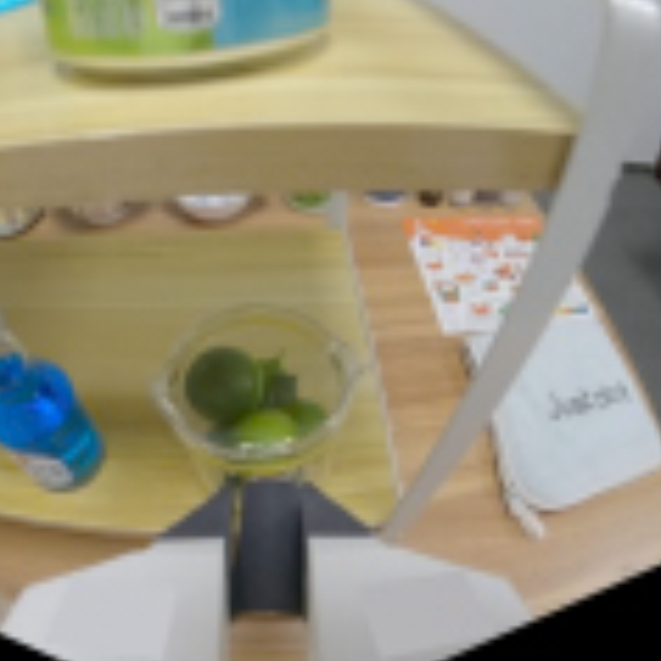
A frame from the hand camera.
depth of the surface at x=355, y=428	22.3 centimetres.
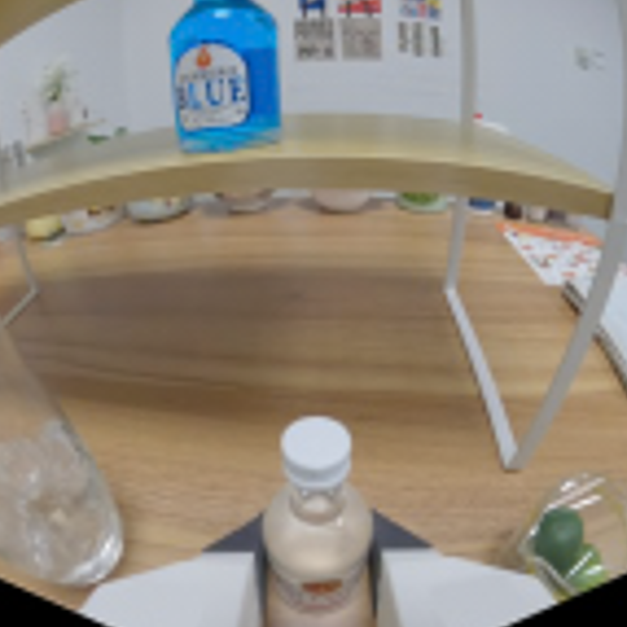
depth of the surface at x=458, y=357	27.2 centimetres.
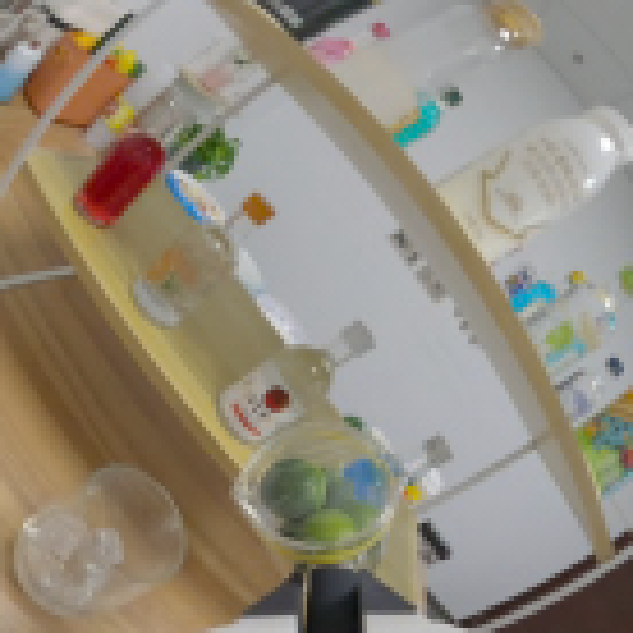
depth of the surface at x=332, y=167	194.7 centimetres.
